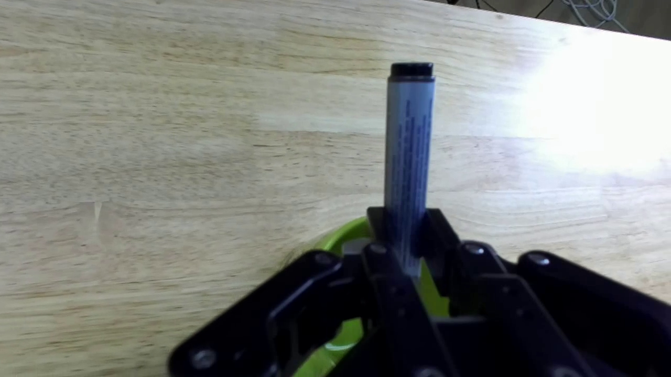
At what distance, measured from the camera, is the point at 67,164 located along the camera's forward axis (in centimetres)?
23.9

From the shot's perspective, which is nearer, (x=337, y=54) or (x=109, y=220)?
(x=109, y=220)

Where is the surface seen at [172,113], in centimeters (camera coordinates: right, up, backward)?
(-11.5, 5.4, -26.8)

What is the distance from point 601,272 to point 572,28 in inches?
10.69

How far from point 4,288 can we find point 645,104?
24.02 inches

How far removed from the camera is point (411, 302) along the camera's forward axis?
0.094 metres

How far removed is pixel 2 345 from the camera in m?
0.209

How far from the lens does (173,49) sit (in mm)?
278

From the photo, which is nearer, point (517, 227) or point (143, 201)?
point (143, 201)

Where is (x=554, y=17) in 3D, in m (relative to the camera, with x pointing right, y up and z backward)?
(0.871, 0.698, -1.546)

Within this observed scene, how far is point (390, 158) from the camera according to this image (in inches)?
6.30

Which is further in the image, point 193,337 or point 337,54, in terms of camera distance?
point 337,54

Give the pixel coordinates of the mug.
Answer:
(343, 232)

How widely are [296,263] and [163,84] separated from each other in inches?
8.29

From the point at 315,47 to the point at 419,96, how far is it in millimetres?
195

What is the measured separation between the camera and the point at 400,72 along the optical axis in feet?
0.488

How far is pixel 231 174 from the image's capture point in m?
0.271

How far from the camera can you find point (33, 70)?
9.65 inches
